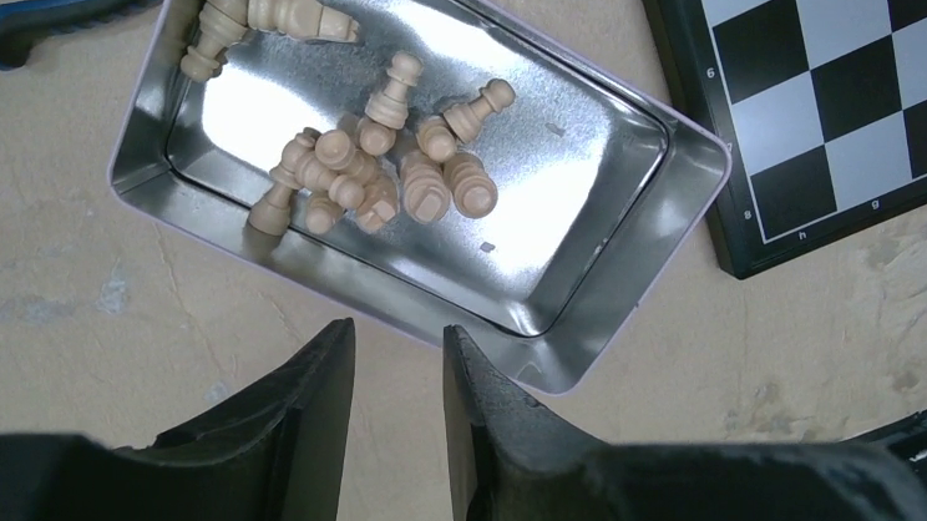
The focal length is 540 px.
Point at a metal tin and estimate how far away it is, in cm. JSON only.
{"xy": [537, 274], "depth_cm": 24.9}
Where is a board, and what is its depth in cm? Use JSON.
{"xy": [798, 25], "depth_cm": 20.3}
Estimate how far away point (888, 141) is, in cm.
21.9
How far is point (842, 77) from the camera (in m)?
0.210
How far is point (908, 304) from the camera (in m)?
0.266
